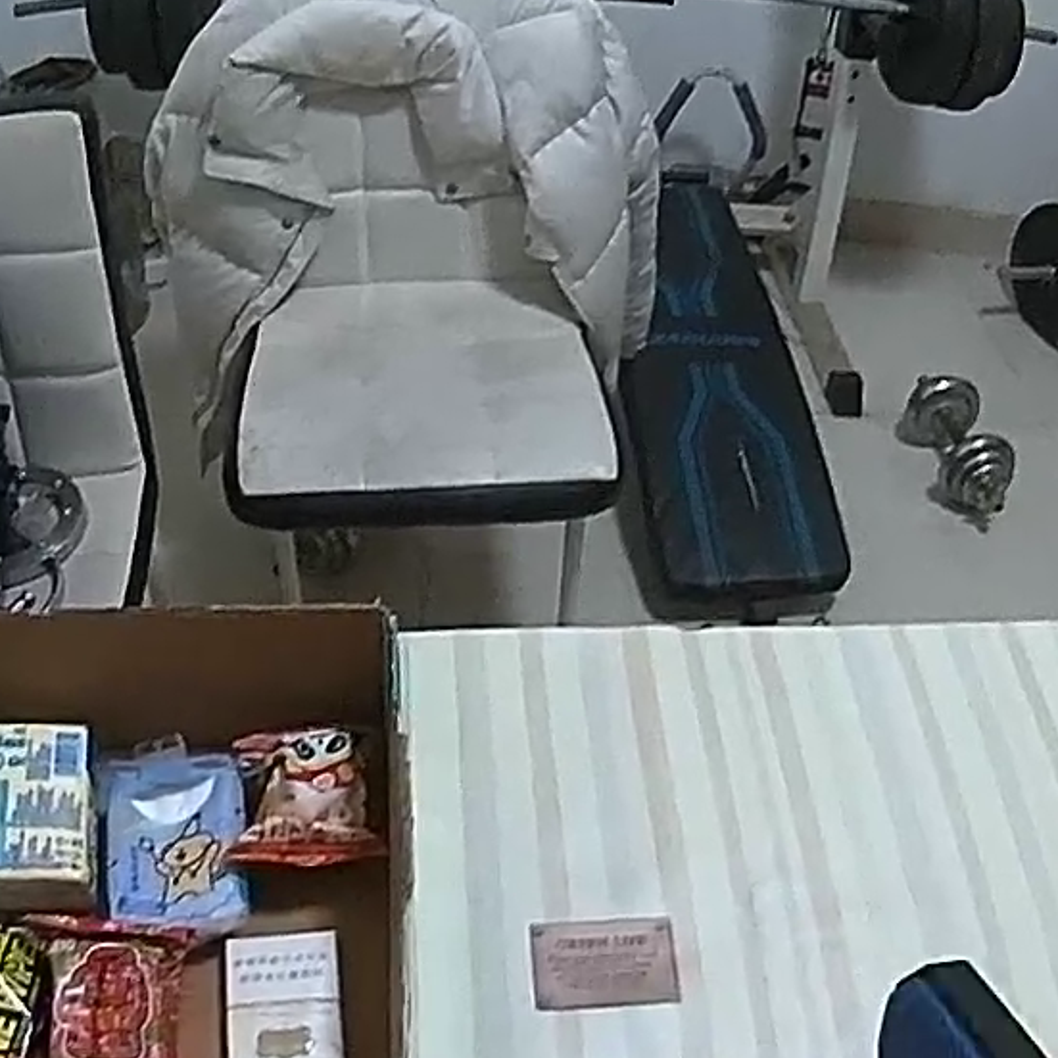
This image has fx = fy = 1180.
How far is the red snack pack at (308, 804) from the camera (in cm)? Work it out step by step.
Actual size ~ 7.0 cm
Edges: (308, 728), (308, 865)
Apparent size = 865 - 728 = 137 px
Depth = focal length * actual size / apparent size = 1180 * 7.0 / 137 = 60.3 cm
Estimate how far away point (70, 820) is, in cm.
56.5
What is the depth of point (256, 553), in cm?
166.2
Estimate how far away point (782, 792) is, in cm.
62.2
